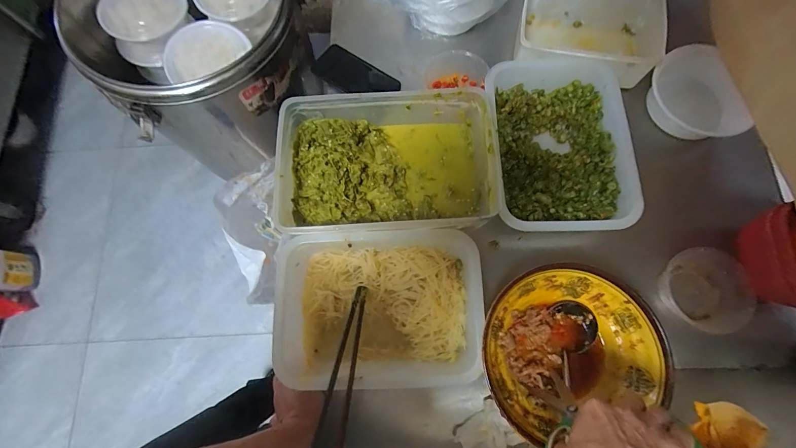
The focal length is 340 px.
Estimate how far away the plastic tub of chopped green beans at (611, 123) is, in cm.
53.1
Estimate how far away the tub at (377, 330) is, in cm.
47.9
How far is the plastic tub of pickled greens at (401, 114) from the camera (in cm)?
52.9
